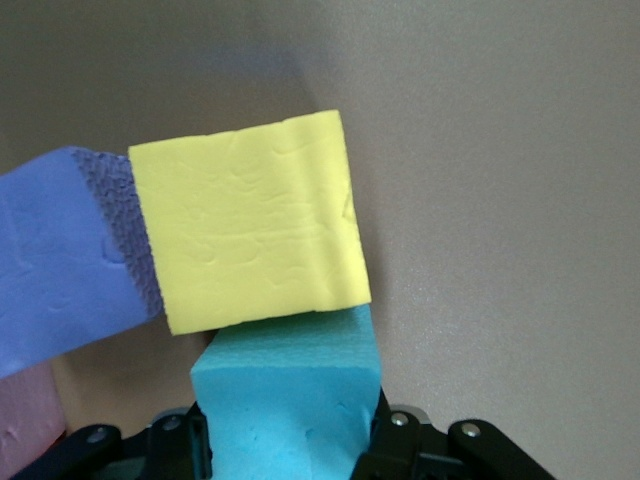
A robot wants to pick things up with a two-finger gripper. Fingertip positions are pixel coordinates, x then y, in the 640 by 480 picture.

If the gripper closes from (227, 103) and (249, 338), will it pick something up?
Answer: Yes

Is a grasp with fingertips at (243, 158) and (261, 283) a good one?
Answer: No

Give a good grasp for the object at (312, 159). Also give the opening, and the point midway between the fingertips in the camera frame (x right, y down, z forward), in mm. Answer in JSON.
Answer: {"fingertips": [[235, 112], [268, 326]], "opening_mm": 80, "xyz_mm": [-26, -7, 143]}

